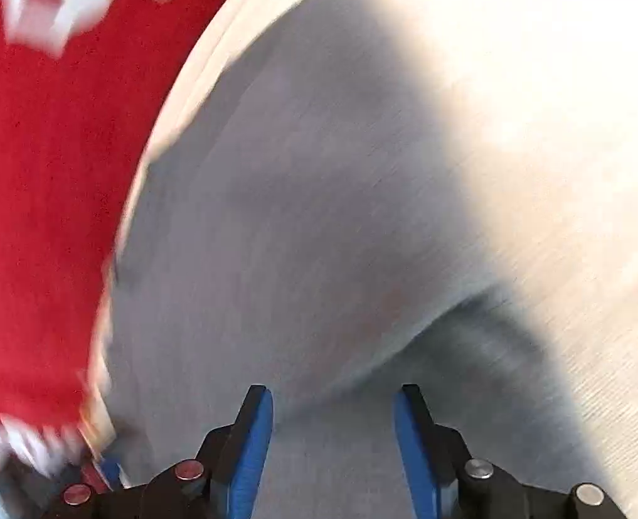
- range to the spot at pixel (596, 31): 102 mm
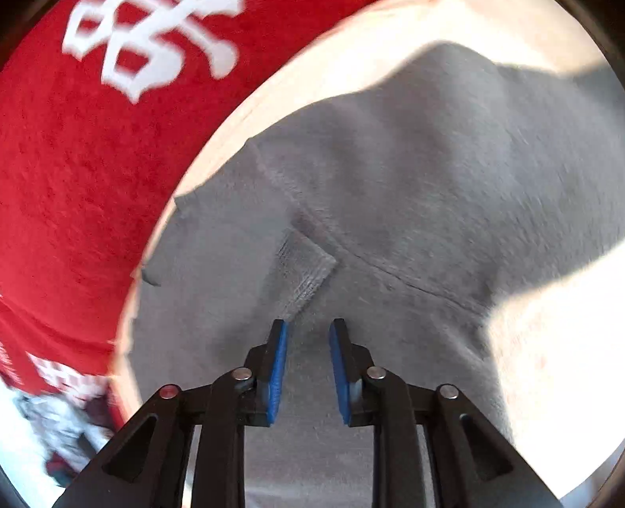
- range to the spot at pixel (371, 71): 150 mm
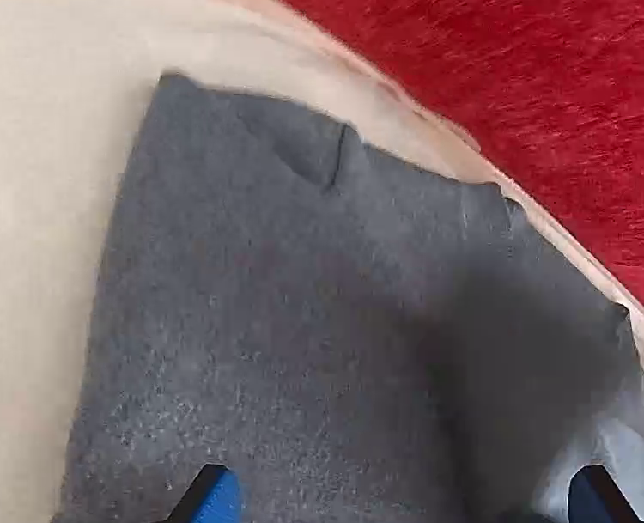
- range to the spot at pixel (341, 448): 187 mm
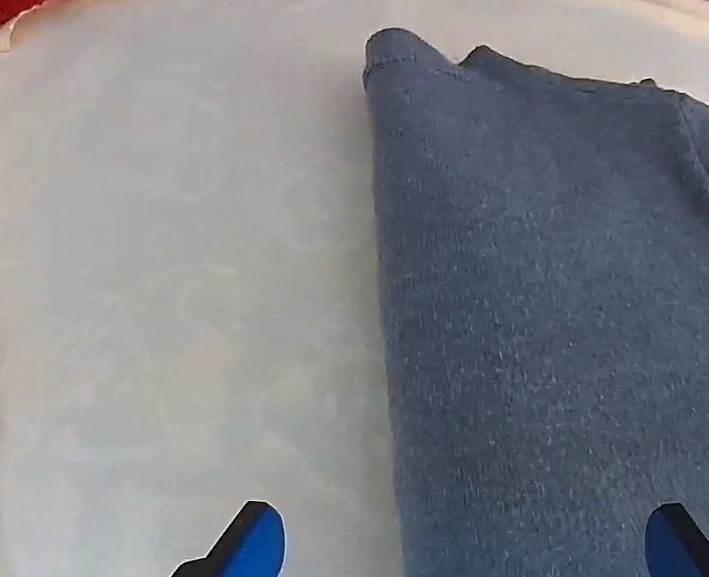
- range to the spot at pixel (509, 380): 166 mm
